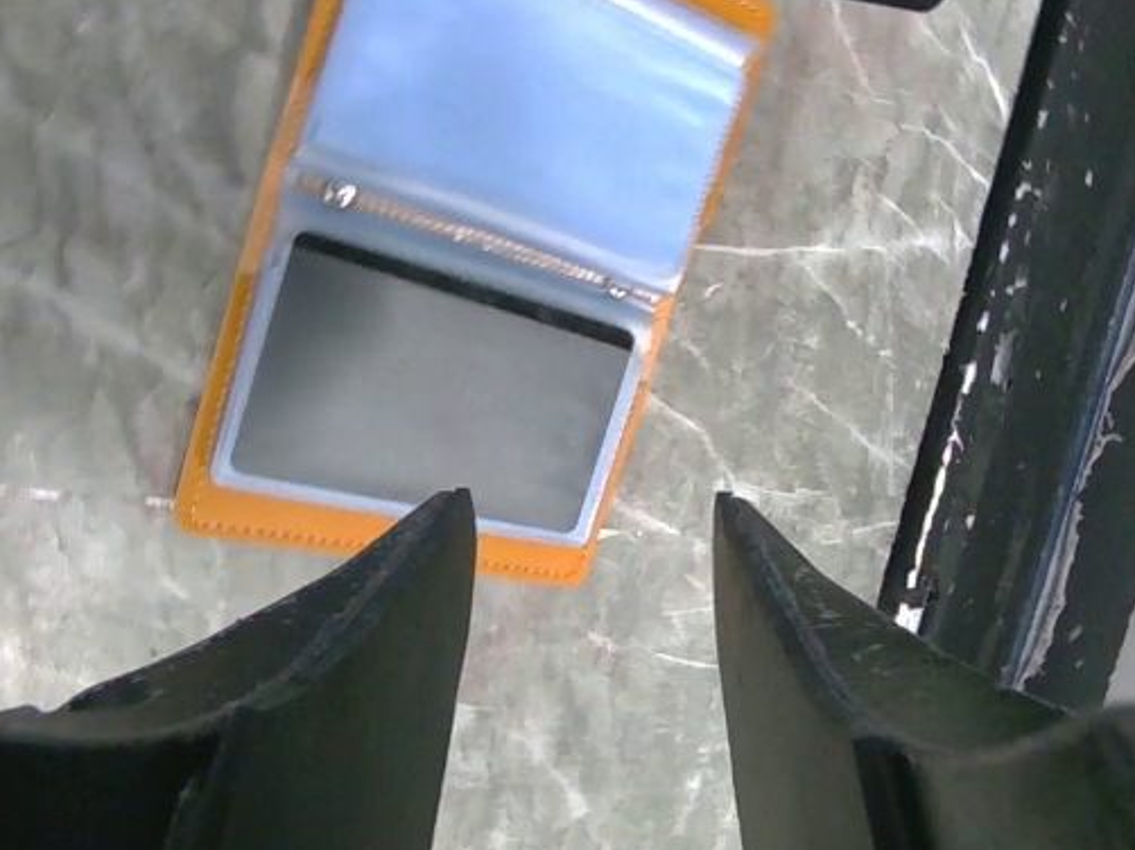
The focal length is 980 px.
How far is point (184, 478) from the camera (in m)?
0.215
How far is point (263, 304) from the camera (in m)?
0.213
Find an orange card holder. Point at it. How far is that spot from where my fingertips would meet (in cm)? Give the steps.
Where the fingertips would meet: at (590, 514), depth: about 14.9 cm
Orange card holder: at (523, 71), depth: about 21.5 cm
Ahead = object depth - fingertip depth = 21.5 - 14.9 = 6.6 cm
Right of the fingertips: about -1.7 cm
Down from the fingertips: about -9.0 cm
Distance = sqrt(ahead^2 + right^2 + down^2) = sqrt(6.6^2 + (-1.7)^2 + (-9.0)^2) = 11.3 cm
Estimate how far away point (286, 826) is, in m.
0.072
